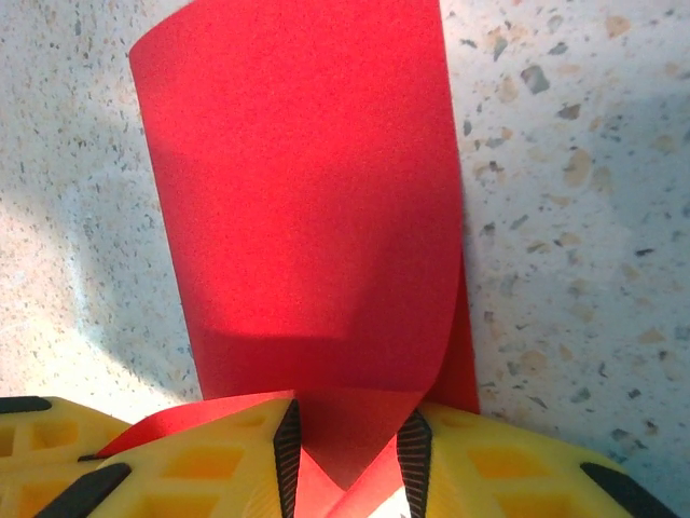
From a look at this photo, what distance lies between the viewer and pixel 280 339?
0.111 metres

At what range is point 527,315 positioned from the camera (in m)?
0.074

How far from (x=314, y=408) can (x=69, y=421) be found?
0.072 m

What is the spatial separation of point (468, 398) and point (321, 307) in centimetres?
3.8

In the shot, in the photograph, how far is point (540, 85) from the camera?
0.067 metres

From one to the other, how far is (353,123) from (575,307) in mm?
54

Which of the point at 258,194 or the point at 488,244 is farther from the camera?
the point at 258,194

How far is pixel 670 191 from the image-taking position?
6.0 centimetres

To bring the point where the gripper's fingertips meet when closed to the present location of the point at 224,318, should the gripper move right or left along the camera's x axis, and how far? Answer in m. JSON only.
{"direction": "left", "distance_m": 0.037}

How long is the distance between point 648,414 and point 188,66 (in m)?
0.127

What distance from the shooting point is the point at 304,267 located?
0.332ft

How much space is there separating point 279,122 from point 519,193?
5.6cm

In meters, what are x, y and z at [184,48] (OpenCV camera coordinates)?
(-0.043, -0.057, 0.112)

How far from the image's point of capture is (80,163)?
16.2 cm

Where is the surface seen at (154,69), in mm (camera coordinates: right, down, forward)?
(-56, -56, 121)

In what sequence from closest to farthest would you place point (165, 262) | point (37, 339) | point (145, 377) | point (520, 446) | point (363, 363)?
point (520, 446)
point (363, 363)
point (165, 262)
point (145, 377)
point (37, 339)

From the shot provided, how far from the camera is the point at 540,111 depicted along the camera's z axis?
67 millimetres

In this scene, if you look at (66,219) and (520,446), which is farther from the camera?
(66,219)

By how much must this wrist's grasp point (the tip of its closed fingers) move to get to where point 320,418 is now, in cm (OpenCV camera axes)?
(-0.8, 0.2, 0.7)

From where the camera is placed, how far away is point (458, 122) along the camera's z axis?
7.5cm

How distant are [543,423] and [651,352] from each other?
2.2 centimetres

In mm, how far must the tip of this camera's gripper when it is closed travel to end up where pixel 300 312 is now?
28

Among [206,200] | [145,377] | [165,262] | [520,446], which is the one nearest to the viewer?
[520,446]

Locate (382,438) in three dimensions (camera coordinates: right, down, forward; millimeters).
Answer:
(8, 38, 91)

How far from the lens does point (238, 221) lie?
112mm

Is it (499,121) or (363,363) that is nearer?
(499,121)

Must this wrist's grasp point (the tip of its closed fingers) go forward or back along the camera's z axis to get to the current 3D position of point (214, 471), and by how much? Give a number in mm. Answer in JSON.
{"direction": "back", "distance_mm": 22}
